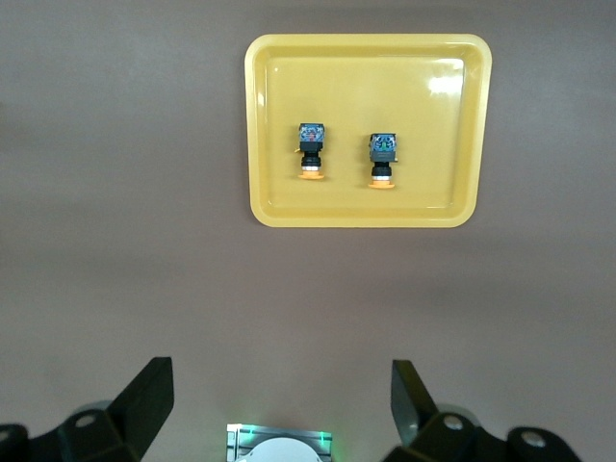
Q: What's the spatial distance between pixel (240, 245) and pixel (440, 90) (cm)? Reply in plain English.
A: Roughly 38.2 centimeters.
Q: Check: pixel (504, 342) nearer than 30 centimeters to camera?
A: No.
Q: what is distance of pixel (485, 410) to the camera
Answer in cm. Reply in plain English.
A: Estimated at 67.4 centimeters.
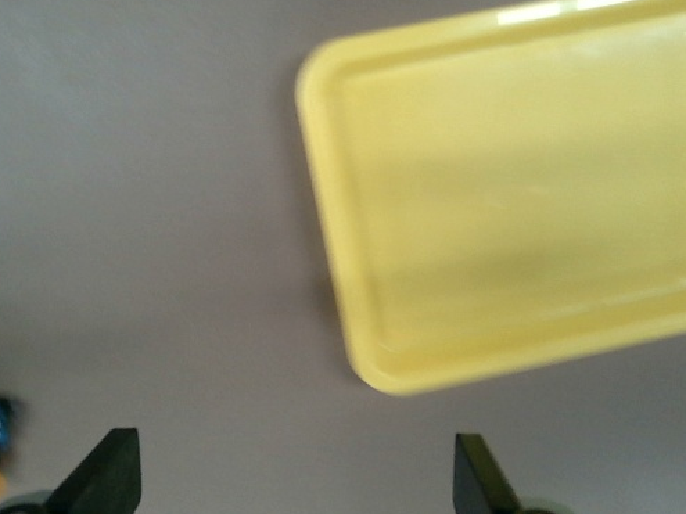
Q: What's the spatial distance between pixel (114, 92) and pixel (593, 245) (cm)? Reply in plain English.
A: Roughly 38.3 centimeters.
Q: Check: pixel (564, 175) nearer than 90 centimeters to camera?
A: Yes.
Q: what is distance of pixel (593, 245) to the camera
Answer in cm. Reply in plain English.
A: Estimated at 43.3 centimeters.
